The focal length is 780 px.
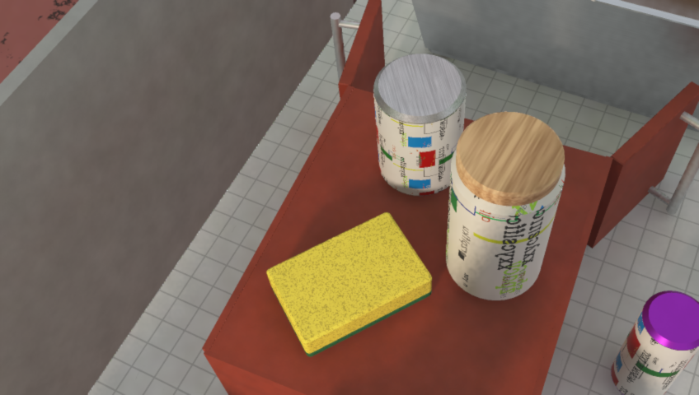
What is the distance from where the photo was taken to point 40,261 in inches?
35.27

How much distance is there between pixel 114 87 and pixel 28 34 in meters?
1.34

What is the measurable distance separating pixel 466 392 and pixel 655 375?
0.19m

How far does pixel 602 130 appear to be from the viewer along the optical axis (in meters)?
0.91

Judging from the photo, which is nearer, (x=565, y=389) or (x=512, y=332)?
(x=512, y=332)

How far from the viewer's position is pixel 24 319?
2.968 ft

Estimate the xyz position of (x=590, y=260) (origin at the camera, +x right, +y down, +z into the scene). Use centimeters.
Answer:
(25.3, 6.6, 81.3)

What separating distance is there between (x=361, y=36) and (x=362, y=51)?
0.070 feet

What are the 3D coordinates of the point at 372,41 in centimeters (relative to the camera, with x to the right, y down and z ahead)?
(2.4, -16.6, 82.5)

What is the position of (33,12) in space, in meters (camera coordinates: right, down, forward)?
(-0.866, -0.507, 2.125)

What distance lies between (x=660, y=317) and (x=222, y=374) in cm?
36.4

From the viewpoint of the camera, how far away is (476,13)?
84.2cm

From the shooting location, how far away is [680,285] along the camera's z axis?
79.0 centimetres

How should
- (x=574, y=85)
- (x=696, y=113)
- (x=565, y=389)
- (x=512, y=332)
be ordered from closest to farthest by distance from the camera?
(x=512, y=332)
(x=565, y=389)
(x=696, y=113)
(x=574, y=85)

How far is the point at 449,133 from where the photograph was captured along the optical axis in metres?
0.62

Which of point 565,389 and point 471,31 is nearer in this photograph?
point 565,389

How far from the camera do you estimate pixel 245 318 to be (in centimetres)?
63.6

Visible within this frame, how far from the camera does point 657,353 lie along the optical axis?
2.086ft

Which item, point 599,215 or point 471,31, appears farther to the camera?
point 471,31

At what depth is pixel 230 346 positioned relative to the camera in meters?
0.62

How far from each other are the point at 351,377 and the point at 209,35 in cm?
61.4

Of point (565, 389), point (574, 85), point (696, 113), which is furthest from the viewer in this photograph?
point (574, 85)

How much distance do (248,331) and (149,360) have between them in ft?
0.68
